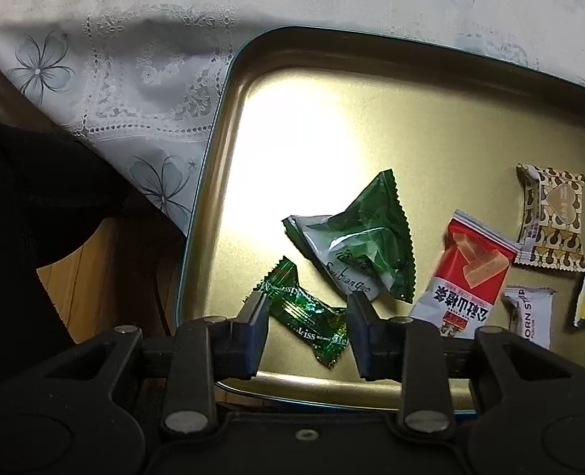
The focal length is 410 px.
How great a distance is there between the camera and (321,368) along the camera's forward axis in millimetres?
214

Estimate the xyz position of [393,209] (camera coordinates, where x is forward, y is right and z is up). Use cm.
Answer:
(20.0, 5.0, 1.4)

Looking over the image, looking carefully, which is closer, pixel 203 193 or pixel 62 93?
pixel 203 193

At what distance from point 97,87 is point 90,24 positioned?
58mm

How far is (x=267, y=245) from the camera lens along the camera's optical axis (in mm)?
229

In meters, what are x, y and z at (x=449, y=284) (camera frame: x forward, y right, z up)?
(0.213, 0.086, -0.027)

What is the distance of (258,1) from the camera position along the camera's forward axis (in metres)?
0.28

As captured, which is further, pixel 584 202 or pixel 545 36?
pixel 545 36

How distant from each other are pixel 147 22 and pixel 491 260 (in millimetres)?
310

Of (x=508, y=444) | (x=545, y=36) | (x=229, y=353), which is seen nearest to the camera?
(x=508, y=444)

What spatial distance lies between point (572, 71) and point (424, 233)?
21.6 cm

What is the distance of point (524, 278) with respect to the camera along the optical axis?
0.22 meters

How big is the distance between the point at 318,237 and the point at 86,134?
0.752 feet

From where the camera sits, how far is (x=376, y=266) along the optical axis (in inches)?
7.83

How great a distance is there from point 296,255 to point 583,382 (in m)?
0.18

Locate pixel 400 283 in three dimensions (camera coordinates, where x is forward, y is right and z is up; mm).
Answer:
(202, 54, -24)

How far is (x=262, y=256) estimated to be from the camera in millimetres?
228

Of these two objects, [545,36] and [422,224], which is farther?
[545,36]

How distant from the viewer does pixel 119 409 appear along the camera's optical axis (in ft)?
0.21

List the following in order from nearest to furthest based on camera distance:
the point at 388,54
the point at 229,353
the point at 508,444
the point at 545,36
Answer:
1. the point at 508,444
2. the point at 229,353
3. the point at 388,54
4. the point at 545,36

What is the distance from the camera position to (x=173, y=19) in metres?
0.28

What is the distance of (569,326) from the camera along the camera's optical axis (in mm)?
216

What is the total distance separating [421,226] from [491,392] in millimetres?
166
